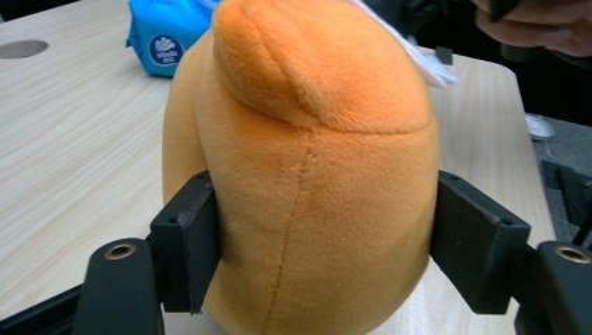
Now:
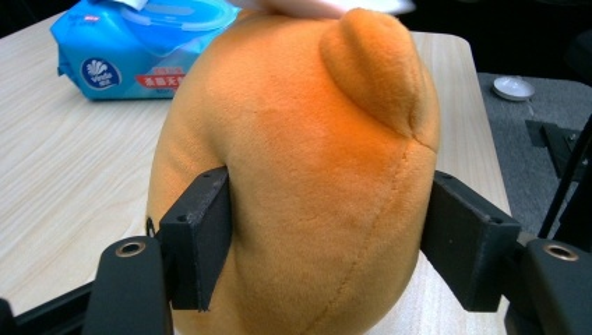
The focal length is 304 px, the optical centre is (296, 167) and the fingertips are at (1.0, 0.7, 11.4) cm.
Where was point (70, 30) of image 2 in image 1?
[147, 6]
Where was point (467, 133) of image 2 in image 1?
[513, 158]
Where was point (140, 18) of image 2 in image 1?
[210, 3]
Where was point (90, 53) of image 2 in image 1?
[161, 30]
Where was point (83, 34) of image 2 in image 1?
[159, 11]
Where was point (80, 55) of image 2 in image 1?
[151, 30]
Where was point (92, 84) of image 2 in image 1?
[156, 59]
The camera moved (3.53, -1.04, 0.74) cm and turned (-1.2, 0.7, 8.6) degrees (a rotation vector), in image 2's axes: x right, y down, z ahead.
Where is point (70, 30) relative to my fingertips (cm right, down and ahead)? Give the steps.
Same point in image 1: (147, 6)
Lens distortion: small
Without the rotation = (147, 6) rotated by (1.2, -0.7, -8.6) degrees = (117, 22)
Parallax in x = 117 - 70 = 47 px
Pixels from centre = 117 - 296 = -179 px
Depth = (focal length * move right - pixels from centre * move ahead) / parallax = (304 * 3.53 - (-179) * 0.74) / 47 = (1073.12 - (-132.46)) / 47 = 1205.58 / 47 = 25.7 cm
Right of the camera ≈ -19.2 cm
Down from the camera ≈ -11.8 cm
From the fingertips = (right, down, depth) - fingertips = (-19.2, -11.8, 25.7) - (1.0, 0.7, 11.4) = (-20.2, -12.5, 14.3) cm
Between the fingers? no
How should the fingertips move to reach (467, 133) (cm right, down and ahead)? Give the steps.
Same point in image 1: (513, 158)
Lens distortion: small
Without the rotation = (513, 158) rotated by (1.2, -0.7, -8.6) degrees = (504, 120)
Parallax in x = 504 - 467 = 37 px
Pixels from centre = 504 - 296 = 208 px
Depth = (focal length * move right - pixels from centre * move ahead) / parallax = (304 * 3.53 - 208 * 0.74) / 37 = (1073.12 - 153.92) / 37 = 919.2 / 37 = 24.8 cm
Right of the camera ≈ 14.1 cm
Down from the camera ≈ -2.8 cm
From the fingertips = (right, down, depth) - fingertips = (14.1, -2.8, 24.8) - (1.0, 0.7, 11.4) = (13.1, -3.5, 13.4) cm
Between the fingers? no
